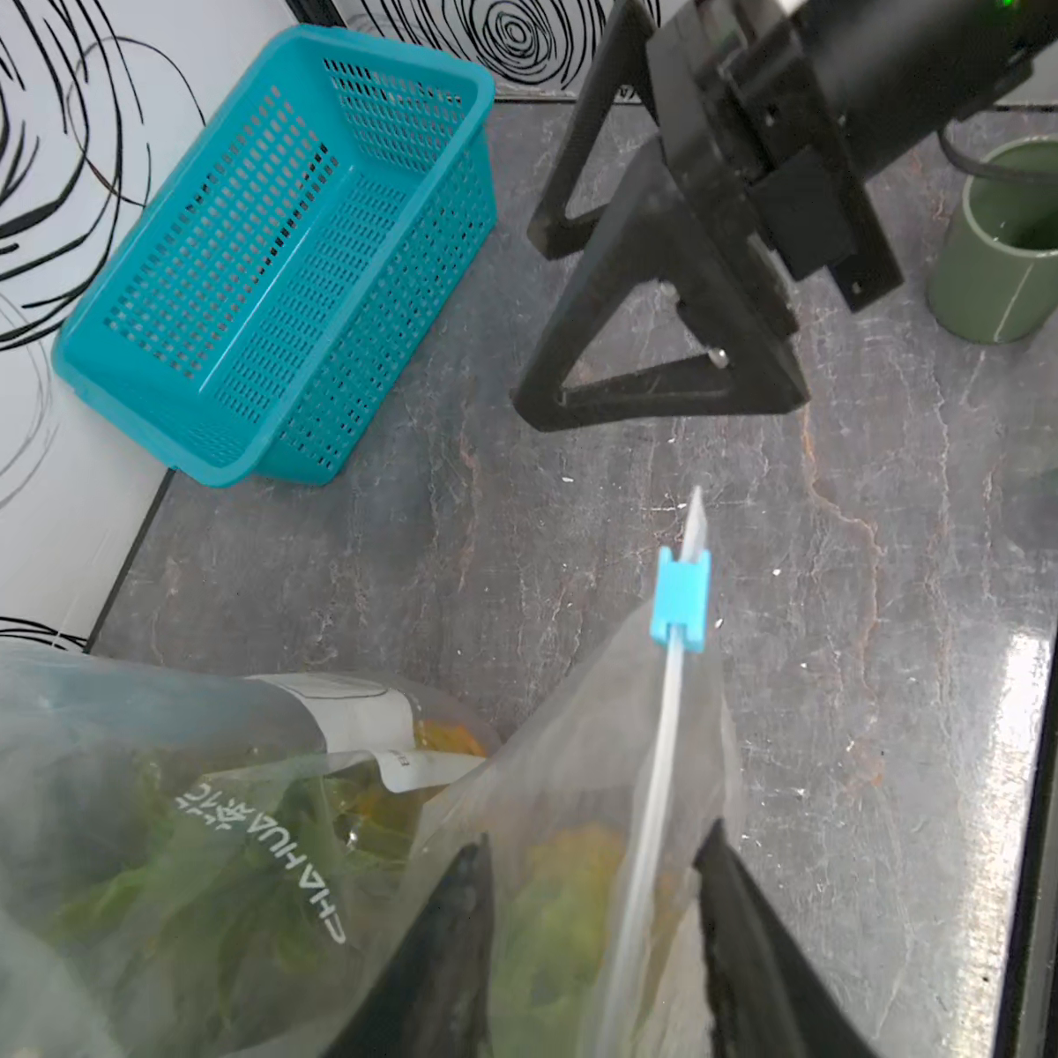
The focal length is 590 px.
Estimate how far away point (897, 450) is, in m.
0.394
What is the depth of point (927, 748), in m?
0.342
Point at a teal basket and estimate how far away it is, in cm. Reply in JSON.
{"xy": [248, 324], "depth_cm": 58.0}
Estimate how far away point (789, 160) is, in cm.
12.4
